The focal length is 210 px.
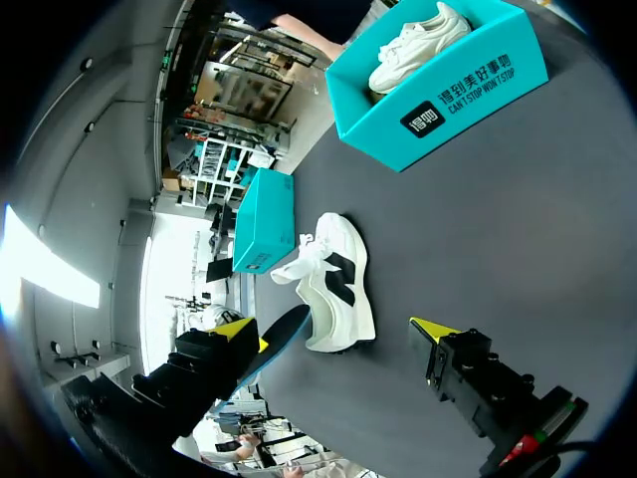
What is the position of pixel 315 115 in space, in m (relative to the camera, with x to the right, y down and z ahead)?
(-0.278, -1.889, 2.614)

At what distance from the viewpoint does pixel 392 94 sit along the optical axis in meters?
0.207

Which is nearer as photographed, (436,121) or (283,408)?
(436,121)

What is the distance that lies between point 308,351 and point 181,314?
1576 millimetres

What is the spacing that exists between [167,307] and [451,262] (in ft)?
6.389

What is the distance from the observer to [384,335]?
13.59 inches

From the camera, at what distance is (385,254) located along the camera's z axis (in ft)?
1.219

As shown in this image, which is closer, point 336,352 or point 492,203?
point 492,203

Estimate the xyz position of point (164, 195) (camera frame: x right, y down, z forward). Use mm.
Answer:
(-4150, -1211, 3781)

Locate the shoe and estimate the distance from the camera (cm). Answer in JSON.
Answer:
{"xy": [337, 290], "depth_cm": 35.9}

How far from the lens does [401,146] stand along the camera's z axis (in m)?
0.300

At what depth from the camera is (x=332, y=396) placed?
1.394 ft

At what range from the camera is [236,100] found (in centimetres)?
389.7

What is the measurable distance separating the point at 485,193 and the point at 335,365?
460mm

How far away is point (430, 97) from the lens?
204 millimetres

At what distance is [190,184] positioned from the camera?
3782 mm

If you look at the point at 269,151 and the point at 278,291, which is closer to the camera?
the point at 278,291

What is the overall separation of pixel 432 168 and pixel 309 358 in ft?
1.826
